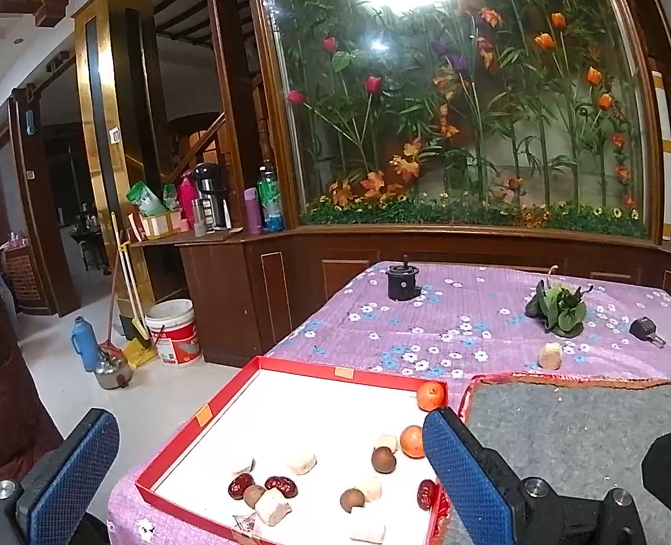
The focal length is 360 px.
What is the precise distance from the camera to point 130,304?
6.883ft

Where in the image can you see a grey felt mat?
(581,448)

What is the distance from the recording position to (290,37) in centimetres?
149.4

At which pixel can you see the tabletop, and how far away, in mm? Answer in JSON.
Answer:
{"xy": [464, 325], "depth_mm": 618}

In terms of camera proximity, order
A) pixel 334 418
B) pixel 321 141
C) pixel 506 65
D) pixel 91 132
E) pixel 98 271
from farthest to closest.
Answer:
pixel 98 271
pixel 91 132
pixel 321 141
pixel 506 65
pixel 334 418

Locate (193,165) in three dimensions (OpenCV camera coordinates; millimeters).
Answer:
(-871, -694, 2096)

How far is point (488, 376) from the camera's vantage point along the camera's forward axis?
0.446 metres

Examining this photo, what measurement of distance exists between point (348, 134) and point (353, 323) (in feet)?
3.872

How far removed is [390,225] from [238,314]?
879 millimetres

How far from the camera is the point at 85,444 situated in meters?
0.071

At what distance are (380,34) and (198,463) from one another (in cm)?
169.2

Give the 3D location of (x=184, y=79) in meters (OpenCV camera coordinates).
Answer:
(-2.039, -2.878, 4.382)

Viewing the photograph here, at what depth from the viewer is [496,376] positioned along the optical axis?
444 mm

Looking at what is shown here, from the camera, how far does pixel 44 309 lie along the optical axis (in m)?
2.958

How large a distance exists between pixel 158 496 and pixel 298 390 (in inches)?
9.21

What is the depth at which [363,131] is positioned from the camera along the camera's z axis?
155.7 centimetres

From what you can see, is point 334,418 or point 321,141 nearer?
point 334,418

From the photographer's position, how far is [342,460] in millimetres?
326

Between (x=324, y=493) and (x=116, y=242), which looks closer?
(x=324, y=493)

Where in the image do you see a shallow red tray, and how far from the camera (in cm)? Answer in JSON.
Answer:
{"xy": [188, 437], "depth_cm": 33.3}
